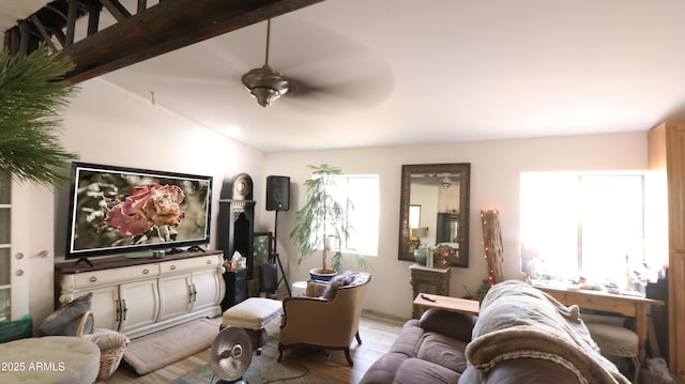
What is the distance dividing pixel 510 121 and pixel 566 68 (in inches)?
38.2

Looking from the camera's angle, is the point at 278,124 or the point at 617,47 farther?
the point at 278,124

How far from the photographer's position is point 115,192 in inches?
132

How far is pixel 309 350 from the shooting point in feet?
10.5

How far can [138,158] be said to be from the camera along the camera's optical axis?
3719mm

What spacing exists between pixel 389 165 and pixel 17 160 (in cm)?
410

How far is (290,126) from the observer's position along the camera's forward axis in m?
4.04

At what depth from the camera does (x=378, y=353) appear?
3.15m

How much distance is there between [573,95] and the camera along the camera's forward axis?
2551 millimetres

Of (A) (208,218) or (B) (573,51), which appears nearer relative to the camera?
(B) (573,51)

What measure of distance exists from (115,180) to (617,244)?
17.6 feet

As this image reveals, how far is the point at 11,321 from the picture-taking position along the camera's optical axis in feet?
8.38

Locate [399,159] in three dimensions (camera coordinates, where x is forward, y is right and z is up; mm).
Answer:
(4309, 782, 439)

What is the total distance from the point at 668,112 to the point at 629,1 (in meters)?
1.66

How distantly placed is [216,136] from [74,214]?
2.02 meters

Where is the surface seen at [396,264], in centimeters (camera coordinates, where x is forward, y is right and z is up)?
(425, 73, -98)

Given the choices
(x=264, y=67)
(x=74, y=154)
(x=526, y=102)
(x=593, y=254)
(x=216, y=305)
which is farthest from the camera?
(x=216, y=305)

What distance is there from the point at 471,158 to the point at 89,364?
3.92 metres

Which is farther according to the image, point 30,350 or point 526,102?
point 526,102

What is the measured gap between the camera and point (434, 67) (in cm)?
239

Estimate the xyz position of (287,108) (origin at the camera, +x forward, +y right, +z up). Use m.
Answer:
(3.45, -0.60, 0.91)

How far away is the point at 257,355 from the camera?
3047mm

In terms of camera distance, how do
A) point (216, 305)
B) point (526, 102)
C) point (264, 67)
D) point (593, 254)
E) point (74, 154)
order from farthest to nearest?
point (216, 305) → point (593, 254) → point (526, 102) → point (264, 67) → point (74, 154)
